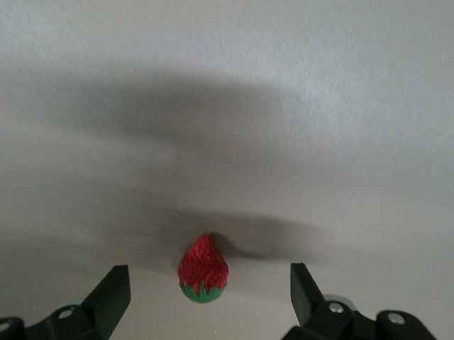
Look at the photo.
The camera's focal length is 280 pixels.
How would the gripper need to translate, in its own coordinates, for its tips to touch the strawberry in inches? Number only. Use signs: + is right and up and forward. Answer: (-0.2, +0.1, -0.1)
